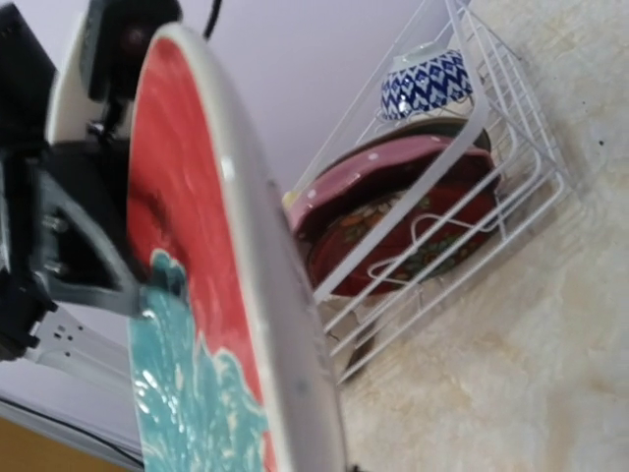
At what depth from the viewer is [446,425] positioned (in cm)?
36.0

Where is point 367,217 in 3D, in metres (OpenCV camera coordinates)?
(0.040, -0.013, 0.350)

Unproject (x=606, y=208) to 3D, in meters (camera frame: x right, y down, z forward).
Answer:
(0.199, -0.018, 0.306)

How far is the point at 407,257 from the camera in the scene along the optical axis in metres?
0.38

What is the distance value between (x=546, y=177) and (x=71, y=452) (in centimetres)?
88.3

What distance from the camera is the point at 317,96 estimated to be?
0.78 metres

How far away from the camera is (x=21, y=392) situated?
79.2 cm

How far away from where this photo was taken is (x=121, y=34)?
187mm

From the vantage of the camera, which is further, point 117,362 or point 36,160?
point 117,362

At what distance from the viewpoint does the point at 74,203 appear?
0.18 metres

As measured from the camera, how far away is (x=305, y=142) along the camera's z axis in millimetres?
793

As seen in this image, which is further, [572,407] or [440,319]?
[440,319]

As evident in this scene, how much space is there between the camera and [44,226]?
0.665ft

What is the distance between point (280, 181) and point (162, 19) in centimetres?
60.8

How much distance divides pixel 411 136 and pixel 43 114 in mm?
228

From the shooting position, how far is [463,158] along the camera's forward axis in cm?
33.1

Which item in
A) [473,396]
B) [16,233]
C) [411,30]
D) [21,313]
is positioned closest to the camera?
[16,233]

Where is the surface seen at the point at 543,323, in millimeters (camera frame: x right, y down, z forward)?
(158, 58, 317)

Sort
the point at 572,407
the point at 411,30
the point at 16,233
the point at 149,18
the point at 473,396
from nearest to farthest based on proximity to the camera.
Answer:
1. the point at 149,18
2. the point at 16,233
3. the point at 572,407
4. the point at 473,396
5. the point at 411,30

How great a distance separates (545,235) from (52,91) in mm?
345

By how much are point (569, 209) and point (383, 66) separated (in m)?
0.52

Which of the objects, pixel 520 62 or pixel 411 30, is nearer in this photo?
pixel 520 62

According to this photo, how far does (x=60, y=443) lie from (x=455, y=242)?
803 mm
